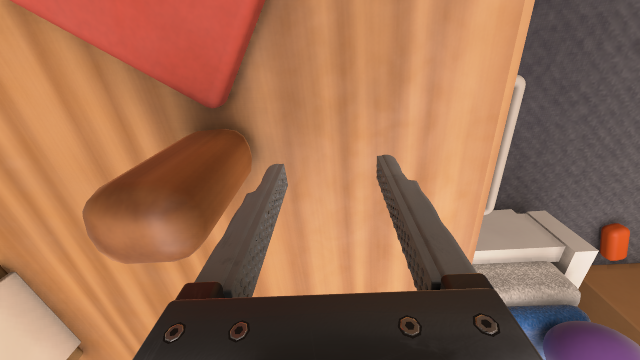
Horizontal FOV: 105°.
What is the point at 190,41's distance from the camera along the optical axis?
17.0 centimetres

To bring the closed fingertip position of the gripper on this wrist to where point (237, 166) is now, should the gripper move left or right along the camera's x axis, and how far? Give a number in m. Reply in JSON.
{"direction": "left", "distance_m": 0.069}

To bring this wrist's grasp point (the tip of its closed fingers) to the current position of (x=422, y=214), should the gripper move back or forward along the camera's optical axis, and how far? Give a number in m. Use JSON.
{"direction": "back", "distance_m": 0.068}

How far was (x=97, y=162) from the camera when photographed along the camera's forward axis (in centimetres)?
24.8

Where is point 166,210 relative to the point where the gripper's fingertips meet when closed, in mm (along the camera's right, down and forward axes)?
(-81, 21, -49)

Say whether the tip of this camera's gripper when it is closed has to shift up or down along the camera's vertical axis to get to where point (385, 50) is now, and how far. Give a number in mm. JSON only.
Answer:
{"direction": "up", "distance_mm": 94}

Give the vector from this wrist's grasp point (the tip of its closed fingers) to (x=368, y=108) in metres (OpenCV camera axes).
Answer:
(0.034, -0.055, 0.045)

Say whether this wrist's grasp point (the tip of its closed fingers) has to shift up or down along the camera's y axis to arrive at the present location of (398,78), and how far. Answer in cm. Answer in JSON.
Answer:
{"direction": "up", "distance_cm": 7.6}

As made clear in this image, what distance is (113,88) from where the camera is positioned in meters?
0.213

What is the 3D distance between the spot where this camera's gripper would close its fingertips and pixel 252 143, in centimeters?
9.9

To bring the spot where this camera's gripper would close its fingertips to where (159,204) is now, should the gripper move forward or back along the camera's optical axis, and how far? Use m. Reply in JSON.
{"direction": "back", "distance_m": 0.050}

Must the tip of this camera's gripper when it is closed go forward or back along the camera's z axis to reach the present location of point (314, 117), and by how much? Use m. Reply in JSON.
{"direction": "forward", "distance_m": 0.051}

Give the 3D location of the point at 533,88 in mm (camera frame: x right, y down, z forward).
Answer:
(862, -369, 1000)

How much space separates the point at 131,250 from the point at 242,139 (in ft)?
0.371

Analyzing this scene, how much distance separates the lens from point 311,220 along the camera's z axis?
271mm

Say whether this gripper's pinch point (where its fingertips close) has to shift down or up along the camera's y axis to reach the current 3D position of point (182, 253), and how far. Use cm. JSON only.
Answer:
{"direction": "down", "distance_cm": 4.5}

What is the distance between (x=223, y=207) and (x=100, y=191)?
0.203ft

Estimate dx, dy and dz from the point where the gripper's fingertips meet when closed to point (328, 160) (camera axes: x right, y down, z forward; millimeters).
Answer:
(1, -12, 69)

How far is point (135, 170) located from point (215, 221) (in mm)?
52

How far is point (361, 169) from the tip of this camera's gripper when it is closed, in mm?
80
